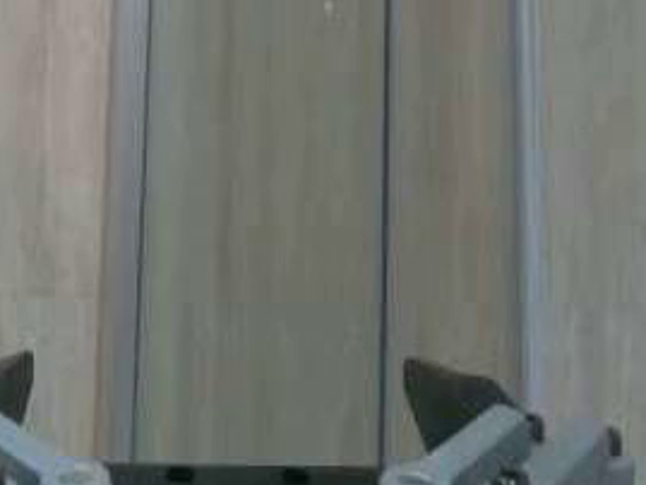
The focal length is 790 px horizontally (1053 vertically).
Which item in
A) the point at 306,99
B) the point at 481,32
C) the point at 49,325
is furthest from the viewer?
the point at 49,325

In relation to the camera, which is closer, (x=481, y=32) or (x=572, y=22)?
(x=481, y=32)

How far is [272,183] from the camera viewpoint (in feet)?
2.313

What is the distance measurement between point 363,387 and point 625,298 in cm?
78.9

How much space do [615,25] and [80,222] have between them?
910mm

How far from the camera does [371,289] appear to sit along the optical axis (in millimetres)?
614

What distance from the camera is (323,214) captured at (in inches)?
25.82

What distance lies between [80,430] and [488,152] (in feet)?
1.551

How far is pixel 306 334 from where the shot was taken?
0.666m

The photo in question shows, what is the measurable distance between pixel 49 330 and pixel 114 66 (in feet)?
0.722

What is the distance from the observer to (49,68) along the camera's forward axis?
0.766m

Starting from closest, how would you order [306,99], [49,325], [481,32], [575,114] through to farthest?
[481,32]
[306,99]
[49,325]
[575,114]

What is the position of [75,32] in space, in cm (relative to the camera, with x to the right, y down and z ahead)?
(-25.8, -16.4, 78.1)

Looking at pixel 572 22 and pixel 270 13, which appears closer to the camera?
pixel 270 13

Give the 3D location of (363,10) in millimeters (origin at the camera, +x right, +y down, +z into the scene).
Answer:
(31, -138, 627)

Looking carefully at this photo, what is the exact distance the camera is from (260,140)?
72.2cm

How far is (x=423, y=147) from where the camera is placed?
23.00 inches

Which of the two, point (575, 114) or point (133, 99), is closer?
point (133, 99)

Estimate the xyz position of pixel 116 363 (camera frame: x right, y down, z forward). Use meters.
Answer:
(-0.218, 0.097, 0.818)

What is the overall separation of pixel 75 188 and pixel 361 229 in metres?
0.330

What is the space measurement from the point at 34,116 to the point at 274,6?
0.857ft

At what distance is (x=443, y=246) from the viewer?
1.893ft

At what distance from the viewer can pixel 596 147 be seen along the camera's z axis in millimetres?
1322
